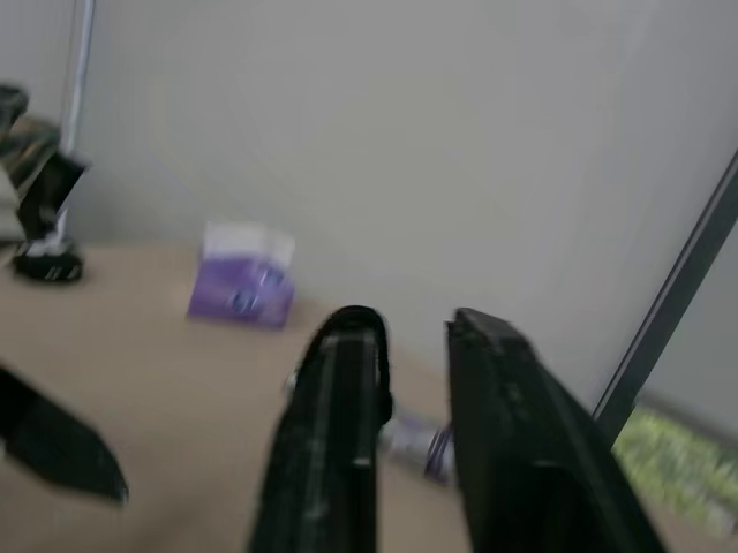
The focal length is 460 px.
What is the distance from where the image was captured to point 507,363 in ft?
0.23

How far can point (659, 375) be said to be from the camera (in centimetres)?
62.1

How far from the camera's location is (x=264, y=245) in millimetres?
580

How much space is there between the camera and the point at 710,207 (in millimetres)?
608

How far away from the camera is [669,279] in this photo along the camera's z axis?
2.069 feet

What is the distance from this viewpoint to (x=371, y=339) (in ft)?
0.27

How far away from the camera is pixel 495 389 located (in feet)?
0.22

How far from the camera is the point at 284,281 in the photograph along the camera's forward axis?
561 mm

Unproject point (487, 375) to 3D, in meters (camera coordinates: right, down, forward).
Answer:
(0.019, 0.015, 0.070)

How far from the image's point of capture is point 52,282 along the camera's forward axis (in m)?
0.50

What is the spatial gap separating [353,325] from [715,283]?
2.247 feet

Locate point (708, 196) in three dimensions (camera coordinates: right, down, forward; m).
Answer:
(0.464, -0.109, 0.609)

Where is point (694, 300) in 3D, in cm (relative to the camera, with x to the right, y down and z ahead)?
(44.0, 3.1, 60.2)
